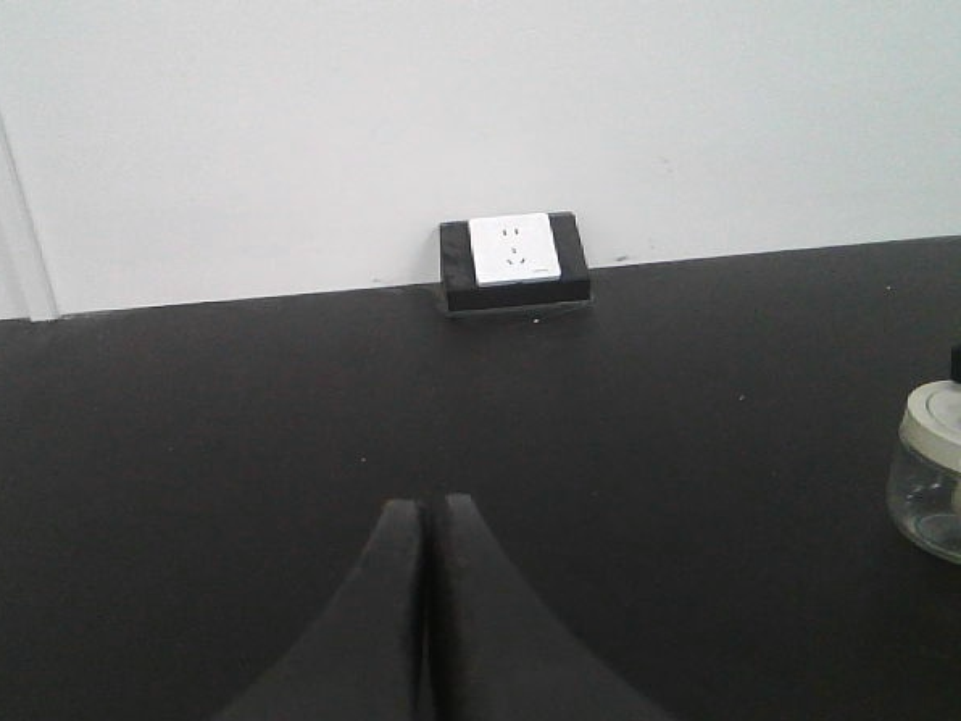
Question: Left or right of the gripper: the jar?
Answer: Right.

